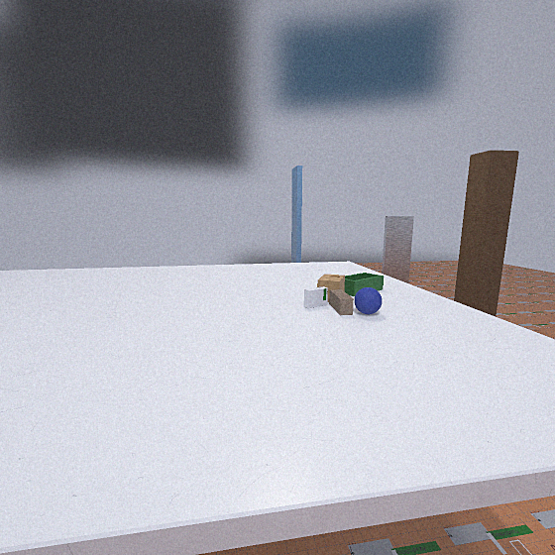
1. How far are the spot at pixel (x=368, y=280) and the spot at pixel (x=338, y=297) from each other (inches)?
~8 in
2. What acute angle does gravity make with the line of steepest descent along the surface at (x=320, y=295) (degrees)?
~0 deg
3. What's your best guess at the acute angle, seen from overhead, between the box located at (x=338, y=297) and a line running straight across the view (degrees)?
~83 deg
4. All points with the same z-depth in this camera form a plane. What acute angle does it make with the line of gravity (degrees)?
~11 deg
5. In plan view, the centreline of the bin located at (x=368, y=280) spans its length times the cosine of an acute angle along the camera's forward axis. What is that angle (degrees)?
~53 deg
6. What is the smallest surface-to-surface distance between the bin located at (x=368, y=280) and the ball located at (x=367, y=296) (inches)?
~4 in
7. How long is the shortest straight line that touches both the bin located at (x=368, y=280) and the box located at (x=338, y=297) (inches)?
~3 in
